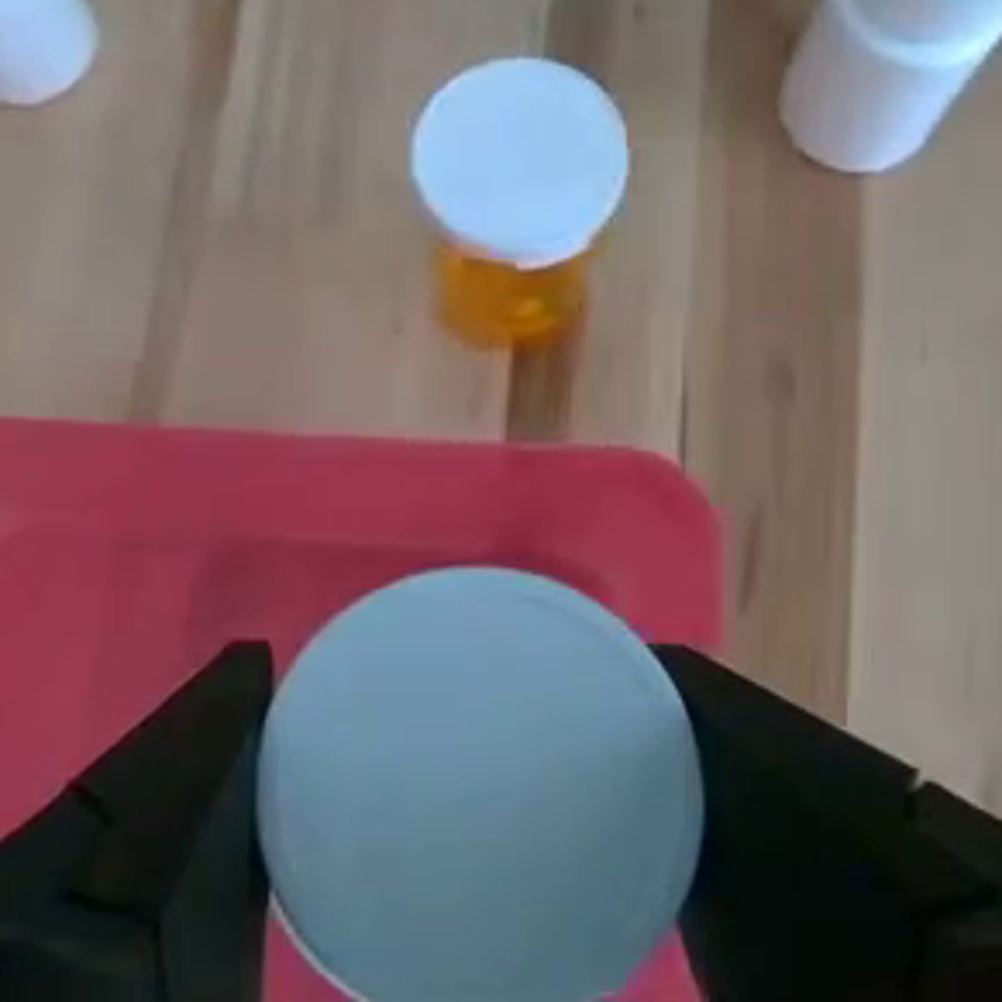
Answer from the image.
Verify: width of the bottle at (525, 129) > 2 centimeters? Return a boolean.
true
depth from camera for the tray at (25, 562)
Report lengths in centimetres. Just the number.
28.9
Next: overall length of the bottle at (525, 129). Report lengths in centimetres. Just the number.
6.9
